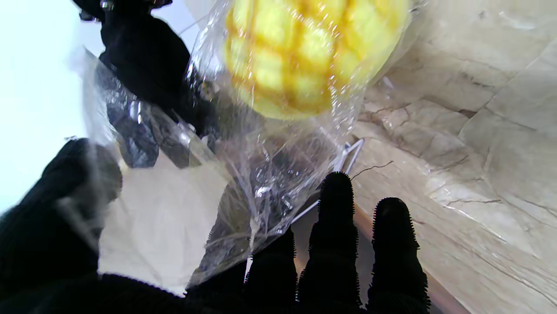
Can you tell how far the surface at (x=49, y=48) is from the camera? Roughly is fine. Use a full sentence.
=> Judging by eye, the surface at (x=49, y=48) is 28 inches from the camera.
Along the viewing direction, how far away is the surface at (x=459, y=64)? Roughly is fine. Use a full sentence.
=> Relative to the camera, the surface at (x=459, y=64) sits at a depth of 6 inches.
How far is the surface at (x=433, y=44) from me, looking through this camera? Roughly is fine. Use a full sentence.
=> Measured from the camera, the surface at (x=433, y=44) is 6 inches away.
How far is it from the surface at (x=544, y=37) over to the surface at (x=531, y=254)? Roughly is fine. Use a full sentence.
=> Measured in 3D, the distance from the surface at (x=544, y=37) to the surface at (x=531, y=254) is 6 inches.
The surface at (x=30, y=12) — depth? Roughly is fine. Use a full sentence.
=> The z-distance from the camera to the surface at (x=30, y=12) is 25 inches.
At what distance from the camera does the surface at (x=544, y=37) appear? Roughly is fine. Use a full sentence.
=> The distance from the camera to the surface at (x=544, y=37) is 4 inches.
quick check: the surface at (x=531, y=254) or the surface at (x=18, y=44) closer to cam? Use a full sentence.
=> In the comparison between the surface at (x=531, y=254) and the surface at (x=18, y=44), the closer to the camera is the surface at (x=531, y=254).
